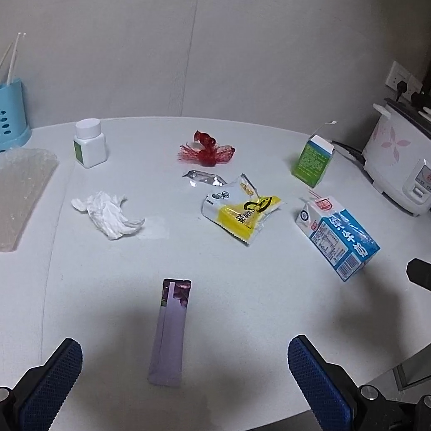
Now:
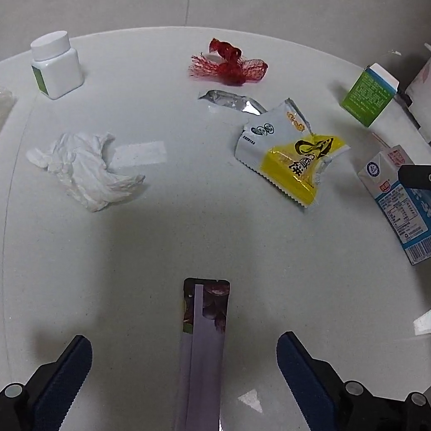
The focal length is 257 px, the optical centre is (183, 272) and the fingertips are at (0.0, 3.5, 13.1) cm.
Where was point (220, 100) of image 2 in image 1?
[197, 177]
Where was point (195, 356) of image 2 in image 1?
[167, 320]
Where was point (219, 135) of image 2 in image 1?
[195, 200]
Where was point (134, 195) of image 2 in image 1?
[138, 230]
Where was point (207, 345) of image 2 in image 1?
[175, 314]
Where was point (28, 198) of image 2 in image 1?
[70, 228]
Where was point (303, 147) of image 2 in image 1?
[250, 205]
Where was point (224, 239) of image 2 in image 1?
[190, 259]
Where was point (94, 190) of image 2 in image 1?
[114, 225]
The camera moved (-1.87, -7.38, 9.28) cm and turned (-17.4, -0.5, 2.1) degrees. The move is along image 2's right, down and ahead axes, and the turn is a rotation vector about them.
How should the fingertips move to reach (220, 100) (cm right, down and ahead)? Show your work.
In image 1: (197, 177)
Lens distortion: too large to triangulate
Estimated depth ≈ 20.1 cm
Right of the camera ≈ 3.5 cm
Down from the camera ≈ -16.1 cm
From the fingertips = (right, down, depth) − fingertips = (3.5, -16.1, 20.1) − (0.0, 3.5, 13.1) = (3.5, -19.6, 7.0) cm
Between the fingers? no
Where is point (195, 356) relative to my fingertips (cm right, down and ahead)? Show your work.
In image 1: (167, 320)
Lens distortion: small
Corrected for the turn = (167, 320) rotated by (17.4, 0.5, -2.1) degrees = (170, 242)
Disparity in y = 242 − 356 = -114 px
Pixels from centre = 242 − 272 = -30 px
Depth = (focal length × move down − pixels from centre × move ahead) ÷ disparity = (257 × (-7.38) − (-30) × 9.28) ÷ (-114) = (-1896.66 − (-278.4)) ÷ (-114) = -1618.26 ÷ (-114) = 14.2 cm
Right of the camera ≈ 0.7 cm
Down from the camera ≈ 4.9 cm
From the fingertips = (right, down, depth) − fingertips = (0.7, 4.9, 14.2) − (0.0, 3.5, 13.1) = (0.7, 1.4, 1.1) cm
Between the fingers? maybe
